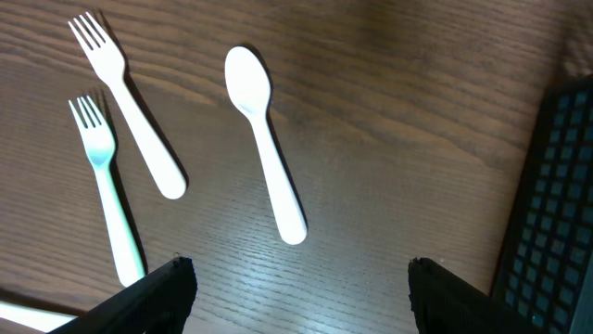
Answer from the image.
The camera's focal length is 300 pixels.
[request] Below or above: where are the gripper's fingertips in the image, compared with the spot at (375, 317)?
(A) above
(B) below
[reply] A
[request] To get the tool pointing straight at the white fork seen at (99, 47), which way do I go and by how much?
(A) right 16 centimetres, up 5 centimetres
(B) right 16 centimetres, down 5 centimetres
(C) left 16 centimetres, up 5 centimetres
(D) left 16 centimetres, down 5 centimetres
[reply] C
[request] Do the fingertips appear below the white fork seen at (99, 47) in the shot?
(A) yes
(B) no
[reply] A
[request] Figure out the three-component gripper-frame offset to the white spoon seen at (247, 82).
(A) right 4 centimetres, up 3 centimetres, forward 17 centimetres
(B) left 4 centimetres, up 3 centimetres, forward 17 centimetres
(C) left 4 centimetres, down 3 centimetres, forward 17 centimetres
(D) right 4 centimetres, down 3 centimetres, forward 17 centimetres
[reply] B
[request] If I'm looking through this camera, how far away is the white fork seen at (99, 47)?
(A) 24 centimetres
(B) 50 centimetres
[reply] A
